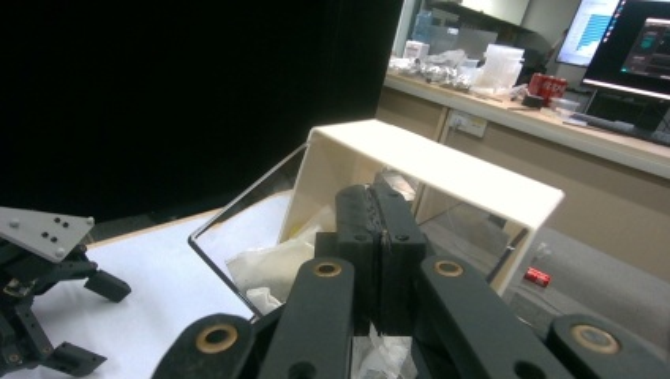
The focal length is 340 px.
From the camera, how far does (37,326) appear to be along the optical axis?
27.6cm

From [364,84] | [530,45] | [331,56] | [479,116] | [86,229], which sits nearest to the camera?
[86,229]

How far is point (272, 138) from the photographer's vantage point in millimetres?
1079

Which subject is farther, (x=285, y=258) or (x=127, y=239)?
(x=127, y=239)

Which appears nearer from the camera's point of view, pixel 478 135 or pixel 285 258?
pixel 285 258

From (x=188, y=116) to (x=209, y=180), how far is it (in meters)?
0.197

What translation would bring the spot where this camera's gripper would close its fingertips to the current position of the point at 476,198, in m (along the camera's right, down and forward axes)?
(0.058, -0.005, 0.048)

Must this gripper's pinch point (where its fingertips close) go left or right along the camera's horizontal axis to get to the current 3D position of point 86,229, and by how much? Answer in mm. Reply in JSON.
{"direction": "left", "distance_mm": 230}

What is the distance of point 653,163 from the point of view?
1.139 meters

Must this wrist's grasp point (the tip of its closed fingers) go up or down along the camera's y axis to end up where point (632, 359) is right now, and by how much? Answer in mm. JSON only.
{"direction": "down", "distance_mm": 17}

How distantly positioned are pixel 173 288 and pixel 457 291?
0.415m

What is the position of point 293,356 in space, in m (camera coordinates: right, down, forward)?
(-0.006, 0.024, 0.050)

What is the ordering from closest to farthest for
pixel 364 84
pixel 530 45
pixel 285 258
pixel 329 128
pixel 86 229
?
pixel 285 258, pixel 329 128, pixel 86 229, pixel 364 84, pixel 530 45

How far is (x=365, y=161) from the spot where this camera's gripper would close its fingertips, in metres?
0.152

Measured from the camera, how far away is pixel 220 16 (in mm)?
807

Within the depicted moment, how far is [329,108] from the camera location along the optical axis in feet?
3.951

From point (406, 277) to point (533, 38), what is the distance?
4.785 m

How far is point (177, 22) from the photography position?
0.744 m

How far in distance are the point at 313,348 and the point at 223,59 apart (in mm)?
922

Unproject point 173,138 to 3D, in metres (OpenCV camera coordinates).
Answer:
(-0.396, -0.129, 0.843)

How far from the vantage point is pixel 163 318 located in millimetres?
368

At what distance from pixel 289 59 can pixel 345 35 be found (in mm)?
231

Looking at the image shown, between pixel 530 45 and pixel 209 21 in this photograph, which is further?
pixel 530 45

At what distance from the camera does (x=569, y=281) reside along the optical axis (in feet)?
5.419

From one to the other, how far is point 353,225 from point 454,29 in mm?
4592

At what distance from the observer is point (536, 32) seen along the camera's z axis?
3.868 metres

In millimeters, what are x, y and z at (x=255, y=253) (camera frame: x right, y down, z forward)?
(-44, 35, 192)
